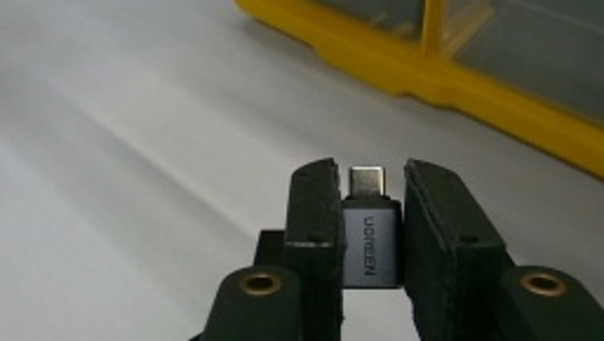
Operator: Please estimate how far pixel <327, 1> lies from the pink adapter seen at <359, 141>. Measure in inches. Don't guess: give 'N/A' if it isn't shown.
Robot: N/A
Operator: Say whether pixel <160, 64> is located less than 23 in from the camera that shot this. True or false?
Robot: True.
Operator: Give the pixel coordinates of a grey adapter. Don't guess: give 'N/A' if it isn't shown.
Robot: <367, 243>
Operator: Given 4 in, is pixel <586, 264> nearer the camera than that? True or false?
Robot: False.
